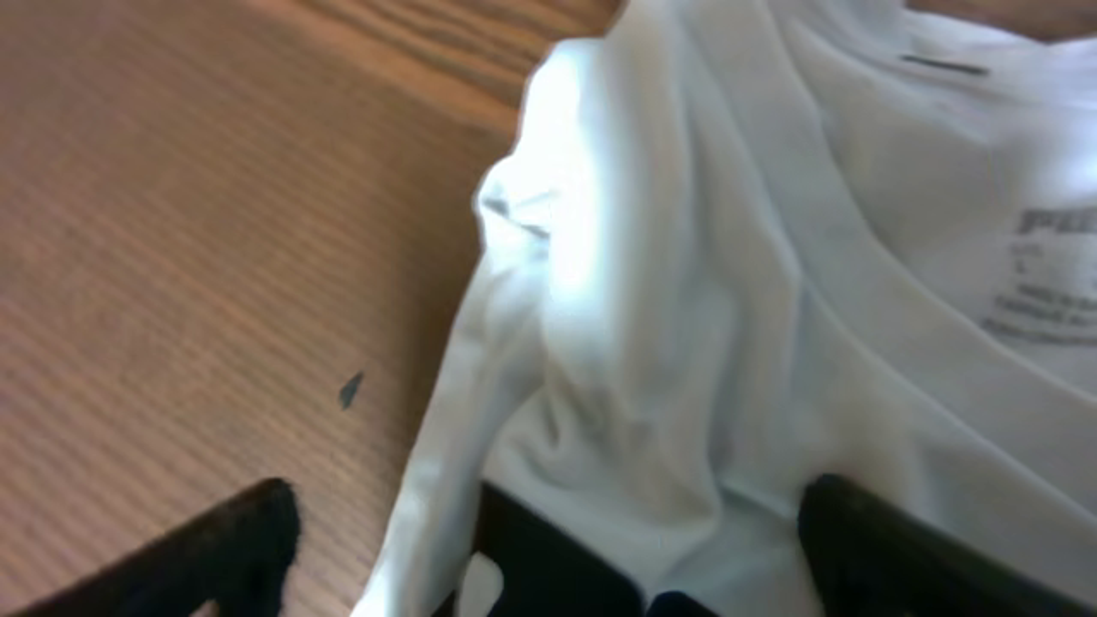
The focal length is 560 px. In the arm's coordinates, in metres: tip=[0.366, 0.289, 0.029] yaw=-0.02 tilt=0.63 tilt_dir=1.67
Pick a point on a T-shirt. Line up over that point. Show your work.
T-shirt: at (897, 153)
Spot straight below the gripper: (559, 483)
Gap right in the picture ≈ 0.071 m
Gap up in the picture ≈ 0.069 m
Picture right, in the arm's axes = (cos(yaw), sin(yaw)) = (cos(-0.02), sin(-0.02)) = (1.000, -0.020)
Picture up, in the arm's axes = (-sin(yaw), cos(yaw)) = (0.020, 1.000)
Move = gap right * picture right + gap up * picture up = 0.071 * (1.000, -0.020) + 0.069 * (0.020, 1.000) = (0.072, 0.068) m
Goal = tip + move = (0.366, 0.289) + (0.072, 0.068) = (0.438, 0.357) m
Length of the move = sqrt(0.072^2 + 0.068^2) = 0.099 m
Already lined up (within 0.02 m)? 0.099 >= 0.02, so no
